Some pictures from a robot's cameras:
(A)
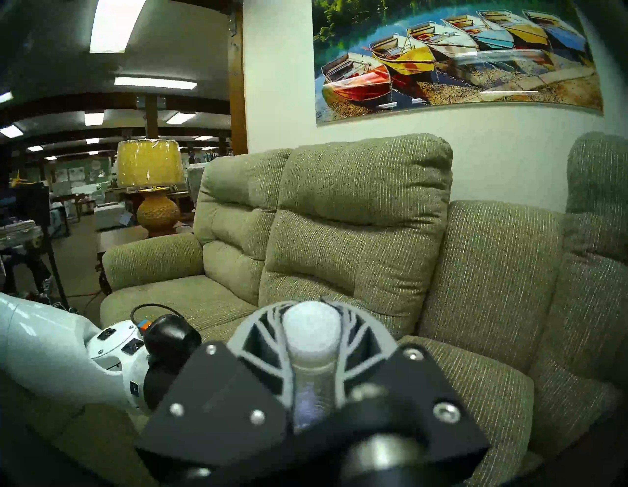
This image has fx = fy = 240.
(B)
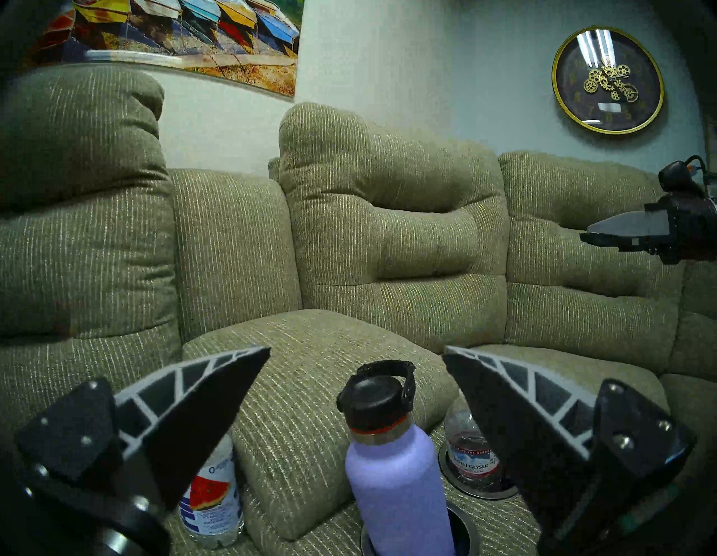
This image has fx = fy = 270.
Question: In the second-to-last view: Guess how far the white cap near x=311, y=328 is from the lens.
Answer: around 10 cm

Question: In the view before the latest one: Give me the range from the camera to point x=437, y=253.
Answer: around 59 cm

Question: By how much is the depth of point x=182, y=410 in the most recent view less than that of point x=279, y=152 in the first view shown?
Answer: 91 cm

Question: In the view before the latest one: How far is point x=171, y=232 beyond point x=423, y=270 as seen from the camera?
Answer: around 90 cm

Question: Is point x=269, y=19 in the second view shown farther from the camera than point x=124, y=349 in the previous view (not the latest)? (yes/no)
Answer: yes

